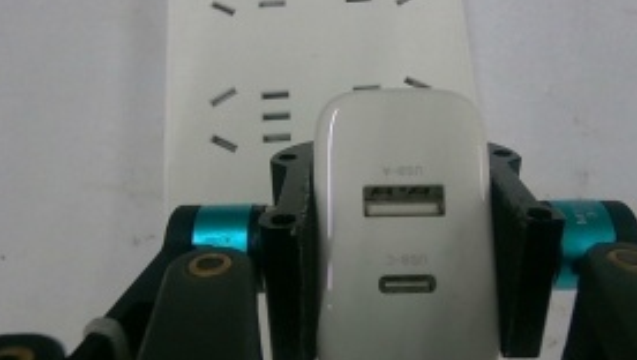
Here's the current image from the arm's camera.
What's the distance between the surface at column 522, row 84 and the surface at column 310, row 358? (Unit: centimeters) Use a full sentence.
The straight-line distance between the surface at column 522, row 84 and the surface at column 310, row 358 is 12.5 cm.
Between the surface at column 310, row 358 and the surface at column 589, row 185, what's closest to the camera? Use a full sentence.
Between the surface at column 310, row 358 and the surface at column 589, row 185, the lens is nearest to the surface at column 310, row 358.
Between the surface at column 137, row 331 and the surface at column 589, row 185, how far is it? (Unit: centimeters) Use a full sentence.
distance from the surface at column 589, row 185 to the surface at column 137, row 331 is roughly 14.3 cm
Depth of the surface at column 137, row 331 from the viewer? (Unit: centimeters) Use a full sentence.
Seen from the camera, the surface at column 137, row 331 lies at a depth of 7.6 cm.
